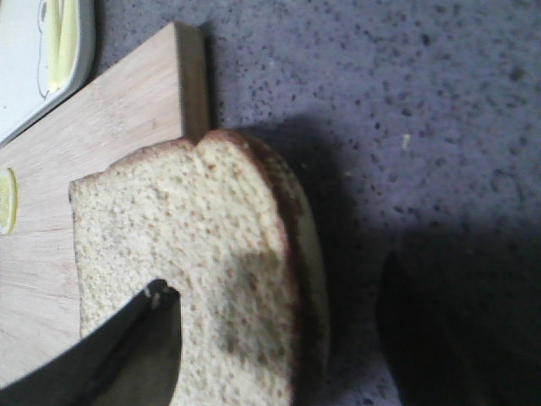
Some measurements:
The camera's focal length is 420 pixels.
(1) Give the depth of the surface at [19, 68] relative to the camera. In m, please. No need to be exact.
Solution: 0.41
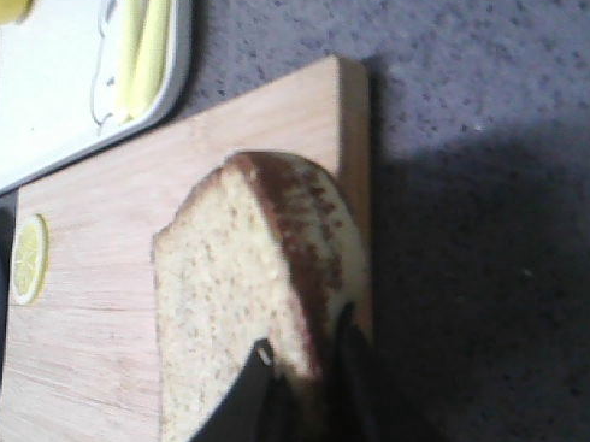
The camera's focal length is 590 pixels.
(2) Give the depth of the surface at [88, 404] relative to the camera. In m, please. No need to be exact.
Solution: 0.31
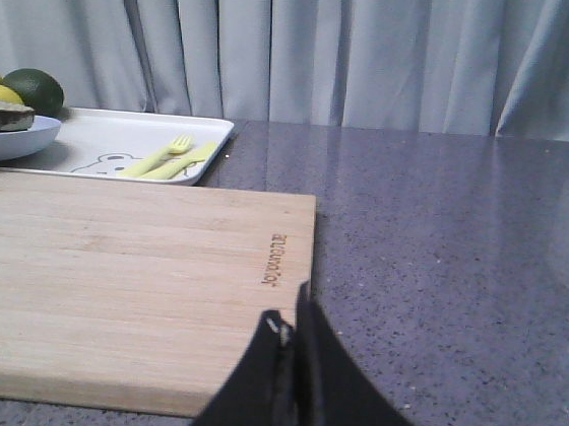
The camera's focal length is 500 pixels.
(3) Give the depth of the surface at [217, 80] relative to the camera. In m, please. No need to be exact.
Solution: 0.74
